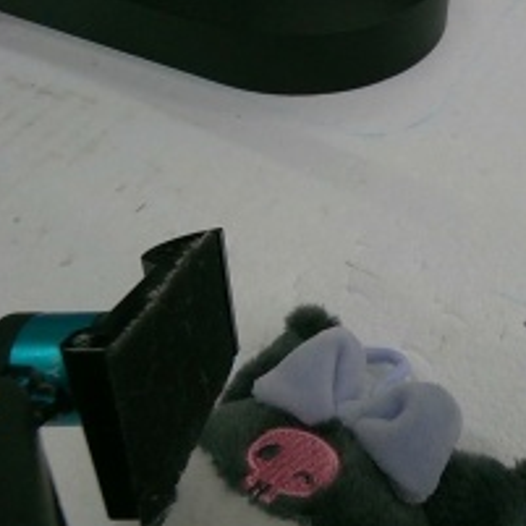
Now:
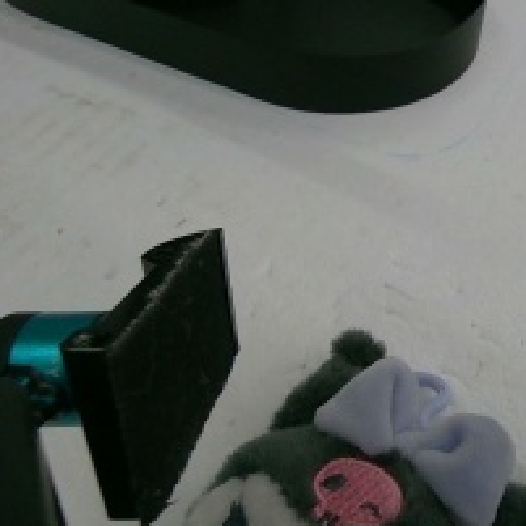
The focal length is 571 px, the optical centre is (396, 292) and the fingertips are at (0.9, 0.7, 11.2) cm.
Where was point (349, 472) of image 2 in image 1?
[286, 441]
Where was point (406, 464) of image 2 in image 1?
[347, 432]
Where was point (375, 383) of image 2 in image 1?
[317, 353]
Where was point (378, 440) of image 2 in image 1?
[318, 410]
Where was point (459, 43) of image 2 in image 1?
[424, 19]
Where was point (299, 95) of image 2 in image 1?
[263, 78]
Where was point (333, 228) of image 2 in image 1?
[295, 209]
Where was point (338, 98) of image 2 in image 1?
[303, 79]
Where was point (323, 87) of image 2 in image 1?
[287, 69]
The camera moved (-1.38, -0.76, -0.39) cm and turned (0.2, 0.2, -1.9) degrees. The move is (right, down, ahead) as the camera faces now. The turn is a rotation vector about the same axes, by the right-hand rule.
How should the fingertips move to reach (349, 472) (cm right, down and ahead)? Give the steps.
Same point in image 1: (286, 441)
Lens distortion: small
With the camera's turn undone = (286, 441) rotated by (-0.2, -0.2, 1.9) degrees = (279, 439)
Disparity in x = 279 - 349 = -70 px
Pixels from centre = 279 - 396 = -117 px
Depth = (focal length × move right - pixels from centre × move ahead) / disparity = (571 × (-1.38) - (-117) × (-0.39)) / (-70) = (-787.98 - 45.63) / (-70) = -833.61 / (-70) = 11.9 cm
Right of the camera = (x - centre x) × depth / focal length = (349 - 396) × 11.9 / 571 = -1.0 cm
Down from the camera = (y - centre y) × depth / focal length = (472 - 292) × 11.9 / 571 = 3.8 cm
Offset = (right, down, depth) - fingertips = (-1.0, 3.8, 11.9) - (0.9, 0.7, 11.2) = (-1.9, 3.1, 0.7) cm
Would closing now pinch that exact spot? no
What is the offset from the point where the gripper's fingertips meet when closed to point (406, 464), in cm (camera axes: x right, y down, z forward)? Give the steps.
Same point in image 1: (347, 432)
Lens distortion: small
With the camera's turn undone = (347, 432) rotated by (-0.2, -0.2, 1.9) degrees = (340, 432)
Disparity in x = 340 - 406 = -66 px
Pixels from centre = 340 - 396 = -56 px
Depth = (focal length × move right - pixels from centre × move ahead) / disparity = (571 × (-1.38) - (-56) × (-0.39)) / (-66) = (-787.98 - 21.84) / (-66) = -809.82 / (-66) = 12.3 cm
Right of the camera = (x - centre x) × depth / focal length = (406 - 396) × 12.3 / 571 = 0.2 cm
Down from the camera = (y - centre y) × depth / focal length = (464 - 292) × 12.3 / 571 = 3.7 cm
Offset = (right, down, depth) - fingertips = (0.2, 3.7, 12.3) - (0.9, 0.7, 11.2) = (-0.7, 3.0, 1.1) cm
Would closing now pinch that exact spot? no
